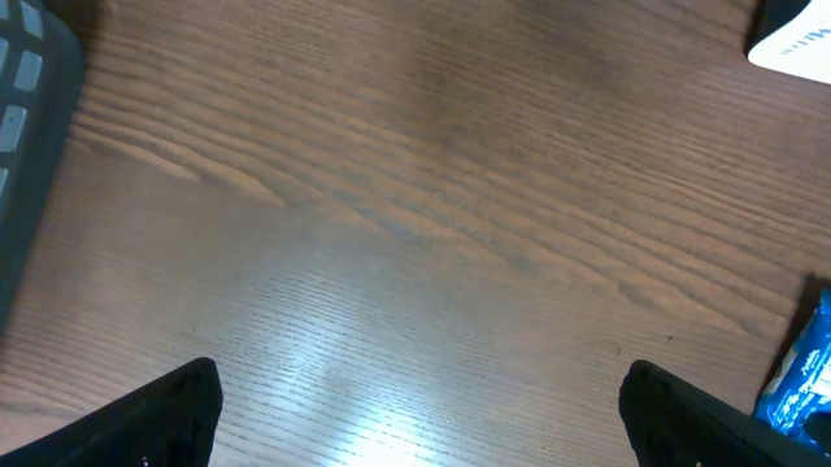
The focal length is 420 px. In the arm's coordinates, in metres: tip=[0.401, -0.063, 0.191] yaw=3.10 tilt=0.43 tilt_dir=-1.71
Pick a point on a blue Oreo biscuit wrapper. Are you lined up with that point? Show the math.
Blue Oreo biscuit wrapper: at (795, 397)
Going straight down, the gripper lands at: (404, 273)
Error right in the image: about 0.276 m
Error up in the image: about -0.085 m
Image right, in the arm's axes = (cos(yaw), sin(yaw)) = (cos(3.10), sin(3.10)) = (-0.999, 0.042)
Image up, in the arm's axes = (-sin(yaw), cos(yaw)) = (-0.042, -0.999)
Move = error right * image right + error up * image up = 0.276 * (-0.999, 0.042) + (-0.085) * (-0.042, -0.999) = (-0.272, 0.097) m
Target = tip + move = (0.401, -0.063) + (-0.272, 0.097) = (0.129, 0.034) m
Distance to move = sqrt((-0.272)^2 + 0.097^2) = 0.289 m
Lined up (within 0.02 m)? 0.289 >= 0.02, so no
